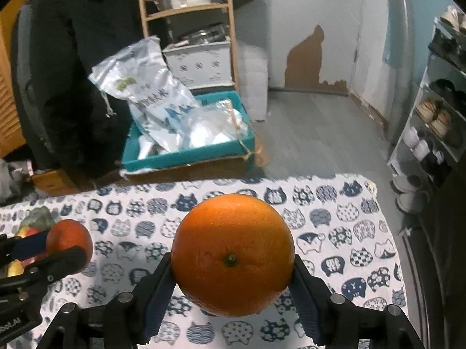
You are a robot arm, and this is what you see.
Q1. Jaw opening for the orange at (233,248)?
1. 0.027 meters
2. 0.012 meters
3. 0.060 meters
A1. 3. 0.060 meters

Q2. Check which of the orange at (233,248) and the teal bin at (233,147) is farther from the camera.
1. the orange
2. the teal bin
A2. 2. the teal bin

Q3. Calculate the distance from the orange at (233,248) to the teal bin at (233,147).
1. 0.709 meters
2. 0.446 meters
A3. 2. 0.446 meters

